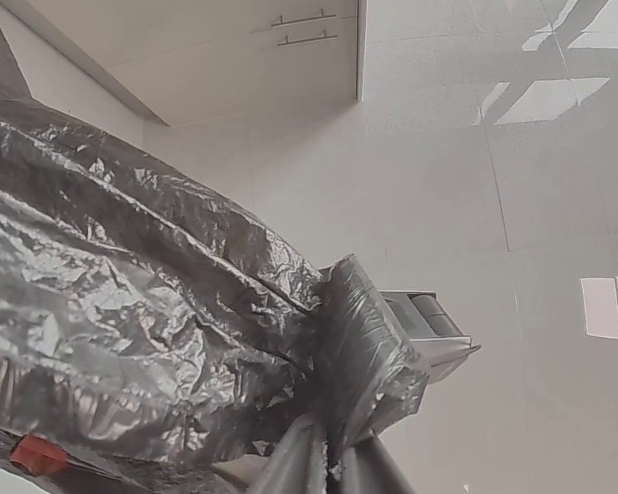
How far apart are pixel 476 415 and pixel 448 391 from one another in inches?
4.96

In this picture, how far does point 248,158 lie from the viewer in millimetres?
1237

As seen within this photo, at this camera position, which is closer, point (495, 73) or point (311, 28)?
point (311, 28)

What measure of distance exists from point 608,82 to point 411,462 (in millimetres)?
1516

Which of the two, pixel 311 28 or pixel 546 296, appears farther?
pixel 546 296

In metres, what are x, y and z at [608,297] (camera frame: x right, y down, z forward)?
(0.988, 0.182, 1.051)

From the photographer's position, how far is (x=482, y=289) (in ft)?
3.647

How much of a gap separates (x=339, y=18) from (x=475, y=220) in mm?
724

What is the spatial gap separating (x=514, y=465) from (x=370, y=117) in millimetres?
1243

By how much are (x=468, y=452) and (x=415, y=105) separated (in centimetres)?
114.1

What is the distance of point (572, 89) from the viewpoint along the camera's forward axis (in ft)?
3.681

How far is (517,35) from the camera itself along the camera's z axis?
116.5cm

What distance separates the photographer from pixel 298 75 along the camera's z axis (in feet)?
3.437

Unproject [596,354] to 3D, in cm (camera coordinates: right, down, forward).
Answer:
(93.9, 36.7, 104.2)

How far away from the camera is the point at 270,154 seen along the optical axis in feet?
4.034

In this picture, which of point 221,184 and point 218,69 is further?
point 221,184

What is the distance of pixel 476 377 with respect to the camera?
1091 millimetres

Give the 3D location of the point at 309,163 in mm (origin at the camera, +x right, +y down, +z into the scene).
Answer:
(2, -271, 1211)

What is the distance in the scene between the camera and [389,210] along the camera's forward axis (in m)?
1.169

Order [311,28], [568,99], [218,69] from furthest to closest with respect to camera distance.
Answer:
[568,99]
[218,69]
[311,28]

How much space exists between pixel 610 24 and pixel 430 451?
1.752 m

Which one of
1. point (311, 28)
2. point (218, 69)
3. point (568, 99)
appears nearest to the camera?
point (311, 28)

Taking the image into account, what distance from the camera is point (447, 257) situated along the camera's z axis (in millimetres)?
1134
